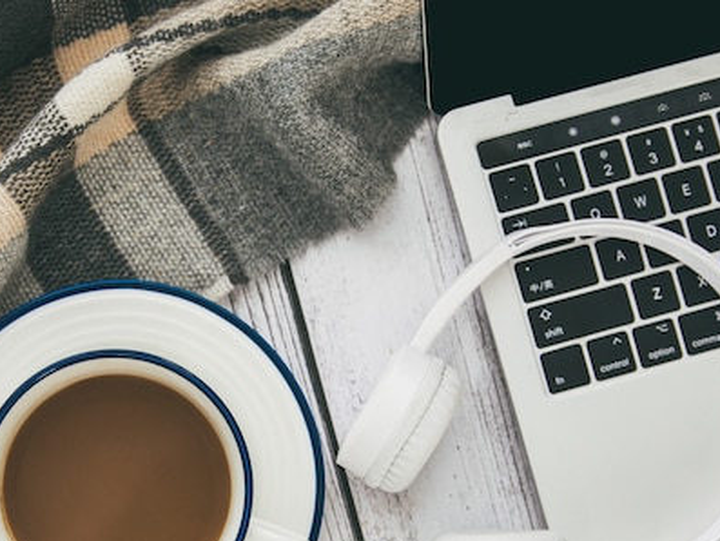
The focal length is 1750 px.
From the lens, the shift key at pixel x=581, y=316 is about 27.9 inches away.
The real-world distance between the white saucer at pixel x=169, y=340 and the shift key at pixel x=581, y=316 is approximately 6.6 inches.
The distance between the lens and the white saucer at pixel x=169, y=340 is 27.3 inches.
